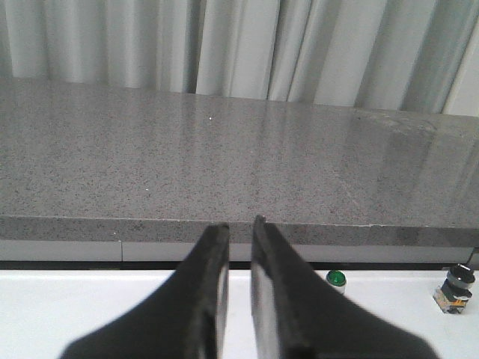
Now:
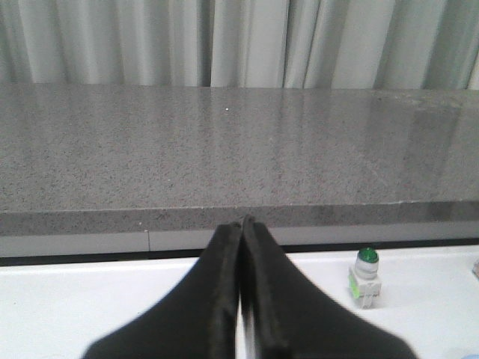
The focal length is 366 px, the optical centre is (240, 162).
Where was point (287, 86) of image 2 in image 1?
[271, 98]
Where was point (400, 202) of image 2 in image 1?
[370, 225]
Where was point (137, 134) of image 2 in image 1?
[117, 139]
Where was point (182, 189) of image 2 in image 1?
[159, 200]
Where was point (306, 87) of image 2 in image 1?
[289, 100]
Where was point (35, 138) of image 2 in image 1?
[12, 137]
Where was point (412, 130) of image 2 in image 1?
[388, 152]
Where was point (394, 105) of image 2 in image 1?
[372, 125]
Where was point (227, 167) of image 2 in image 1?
[206, 179]
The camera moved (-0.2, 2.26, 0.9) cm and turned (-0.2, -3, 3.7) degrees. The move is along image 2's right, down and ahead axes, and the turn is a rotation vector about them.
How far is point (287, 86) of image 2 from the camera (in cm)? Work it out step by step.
In image 1: (271, 98)
Lens distortion: small
With the camera's turn undone = (271, 98) rotated by (0.2, 3, -3.7) degrees = (286, 94)
Parallax in y = 94 − 86 = 8 px, too small to triangulate
Depth ≈ 112.8 cm
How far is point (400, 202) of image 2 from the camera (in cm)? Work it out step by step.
In image 1: (370, 225)
Lens distortion: small
With the camera's turn undone = (370, 225) rotated by (0.2, 3, -3.7) degrees = (396, 216)
Parallax in y = 216 − 202 = 14 px
Pixels from centre = 216 − 162 = 54 px
Depth = (focal length × move down − pixels from centre × move ahead) ÷ parallax = (366 × 2.26 − 54 × 0.9) ÷ 14 = (827.16 − 48.6) ÷ 14 = 778.56 ÷ 14 = 55.6 cm
